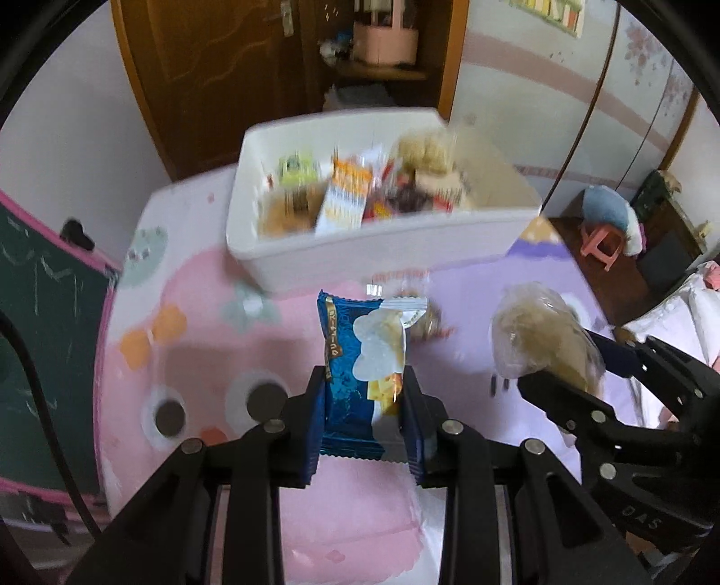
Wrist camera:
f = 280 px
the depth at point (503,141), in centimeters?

Around 83.5 cm.

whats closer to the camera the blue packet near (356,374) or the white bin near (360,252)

The blue packet.

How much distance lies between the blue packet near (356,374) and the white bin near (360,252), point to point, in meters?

Around 0.152 m.

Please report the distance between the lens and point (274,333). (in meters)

Around 0.263 m.

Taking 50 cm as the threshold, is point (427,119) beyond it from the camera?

No.

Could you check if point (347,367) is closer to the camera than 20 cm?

Yes.

